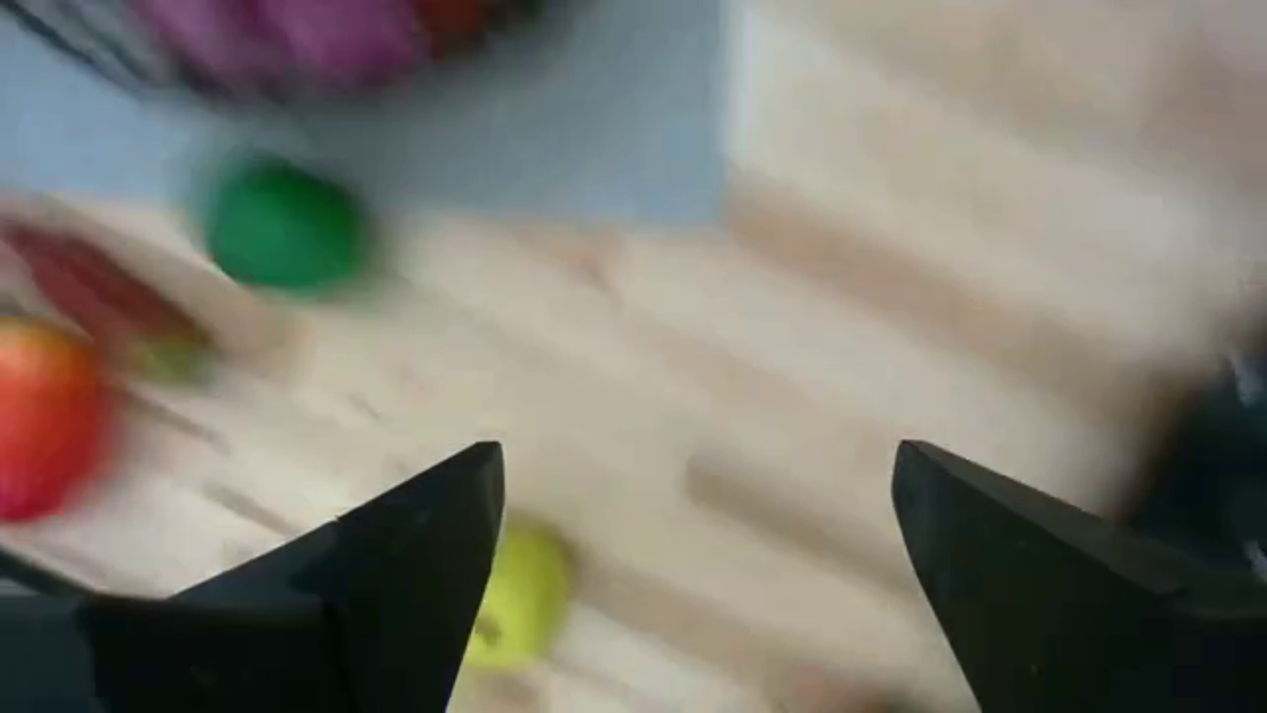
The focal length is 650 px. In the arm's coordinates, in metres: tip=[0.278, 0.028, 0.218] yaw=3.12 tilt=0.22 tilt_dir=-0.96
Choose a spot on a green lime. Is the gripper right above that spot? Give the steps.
Green lime: pixel (288, 220)
Where the gripper would land: (716, 317)
Gap right in the image ≈ -0.193 m
Gap up in the image ≈ 0.047 m
Image right, in the arm's axes = (cos(yaw), sin(yaw)) = (cos(3.12), sin(3.12)) = (-1.000, 0.022)
Image up, in the arm's axes = (-sin(yaw), cos(yaw)) = (-0.022, -1.000)
Move = gap right * image right + gap up * image up = -0.193 * (-1.000, 0.022) + 0.047 * (-0.022, -1.000) = (0.192, -0.051) m
Goal = tip + move = (0.278, 0.028) + (0.192, -0.051) = (0.470, -0.023) m
Length of the move = sqrt(0.192^2 + (-0.051)^2) = 0.199 m
Lined up (within 0.02 m)? 0.199 >= 0.02, so no
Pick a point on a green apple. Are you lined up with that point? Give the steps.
Green apple: pixel (529, 581)
Where the gripper would land: (716, 317)
Gap right in the image ≈ -0.088 m
Gap up in the image ≈ -0.129 m
Image right, in the arm's axes = (cos(yaw), sin(yaw)) = (cos(3.12), sin(3.12)) = (-1.000, 0.022)
Image up, in the arm's axes = (-sin(yaw), cos(yaw)) = (-0.022, -1.000)
Move = gap right * image right + gap up * image up = -0.088 * (-1.000, 0.022) + (-0.129) * (-0.022, -1.000) = (0.091, 0.127) m
Goal = tip + move = (0.278, 0.028) + (0.091, 0.127) = (0.369, 0.155) m
Length of the move = sqrt(0.091^2 + 0.127^2) = 0.156 m
Lined up (within 0.02 m)? 0.156 >= 0.02, so no
